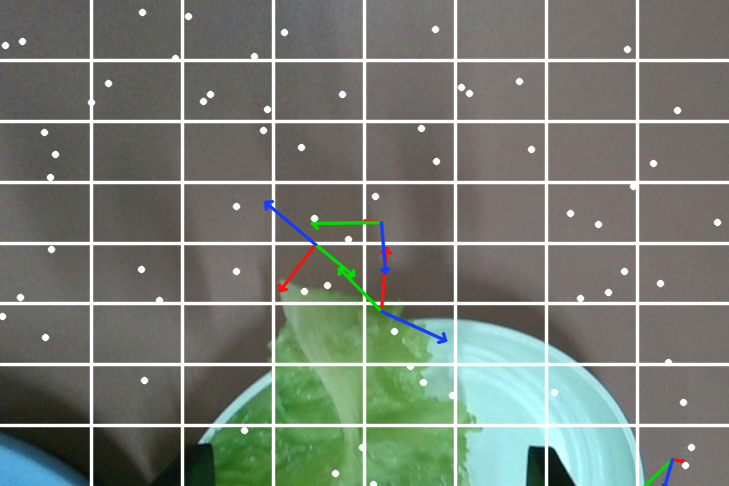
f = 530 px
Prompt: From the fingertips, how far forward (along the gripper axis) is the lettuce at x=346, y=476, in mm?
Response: 25

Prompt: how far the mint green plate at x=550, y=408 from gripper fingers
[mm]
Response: 99

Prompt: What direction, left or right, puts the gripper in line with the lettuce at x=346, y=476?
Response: left

